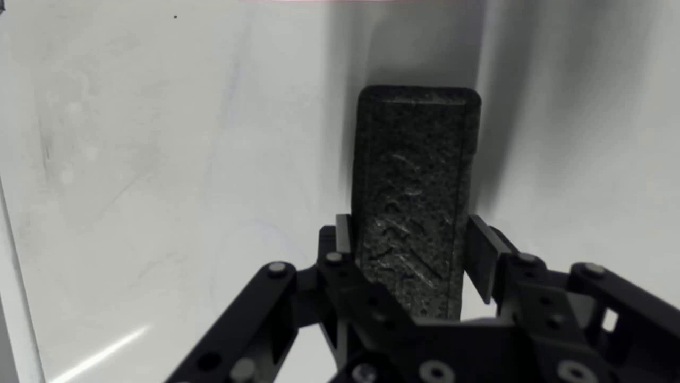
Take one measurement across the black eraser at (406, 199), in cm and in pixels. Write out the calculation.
Physical size ≈ 4.9 cm
Edge pixels: (351, 196), (467, 204)
Size in pixels = √((467 - 351)² + (204 - 196)²) = 116 px
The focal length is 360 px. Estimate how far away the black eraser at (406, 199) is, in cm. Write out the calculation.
Depth = focal length · physical size / size in pixels = 360 · 4.9 / 116 = 15.2 cm
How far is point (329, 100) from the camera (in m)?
0.176
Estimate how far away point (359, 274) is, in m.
0.115
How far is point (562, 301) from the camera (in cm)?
9.4
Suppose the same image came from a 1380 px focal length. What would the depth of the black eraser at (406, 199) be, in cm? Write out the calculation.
Depth = focal length · physical size / size in pixels = 1380 · 4.9 / 116 = 58.3 cm
